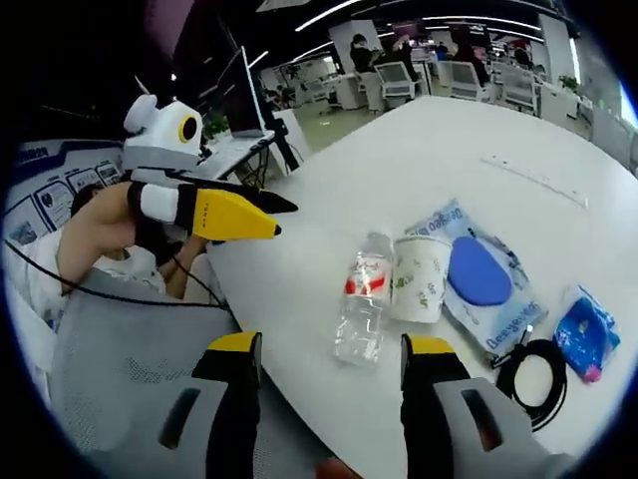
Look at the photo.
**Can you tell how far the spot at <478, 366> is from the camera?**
15.1 centimetres

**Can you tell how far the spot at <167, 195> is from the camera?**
9.2 centimetres

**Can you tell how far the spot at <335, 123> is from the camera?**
322.9 centimetres

